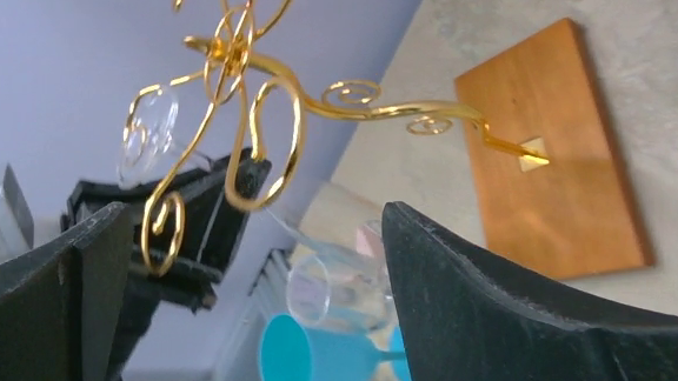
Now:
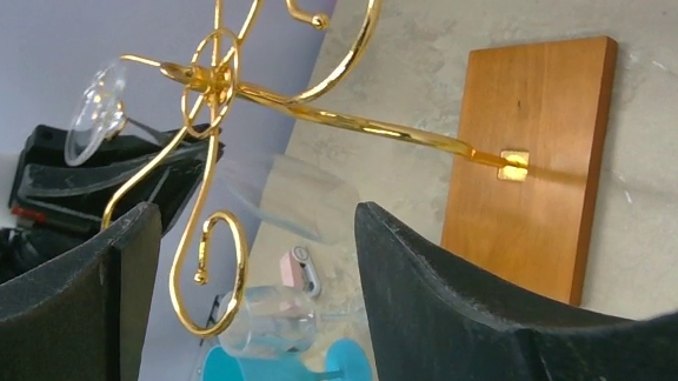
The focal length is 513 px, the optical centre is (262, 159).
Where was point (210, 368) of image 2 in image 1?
[271, 337]
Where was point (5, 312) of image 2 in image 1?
on the gripper
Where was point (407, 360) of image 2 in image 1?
on the gripper
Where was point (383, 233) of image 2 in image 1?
on the gripper
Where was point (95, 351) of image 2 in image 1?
on the gripper
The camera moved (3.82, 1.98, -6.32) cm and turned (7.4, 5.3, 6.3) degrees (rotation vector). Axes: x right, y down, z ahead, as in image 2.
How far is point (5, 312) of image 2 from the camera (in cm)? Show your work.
Match in image 1: it moves with the camera, so can't triangulate
Depth: about 7.0 cm
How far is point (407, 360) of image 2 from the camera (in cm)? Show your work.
Match in image 1: it moves with the camera, so can't triangulate
Depth: about 9.7 cm
